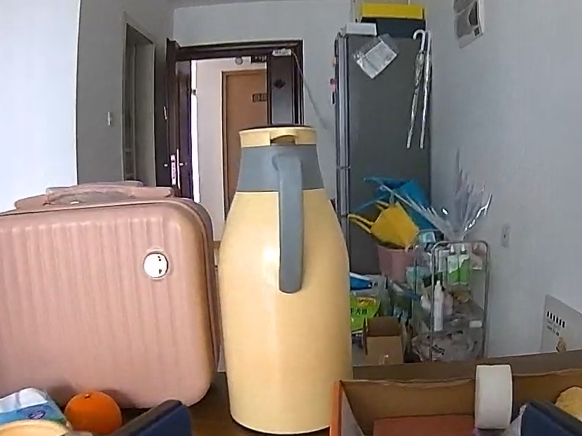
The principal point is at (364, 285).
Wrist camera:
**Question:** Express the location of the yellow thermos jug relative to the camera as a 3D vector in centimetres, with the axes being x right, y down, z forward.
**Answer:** (-6.5, -1.7, 45.6)

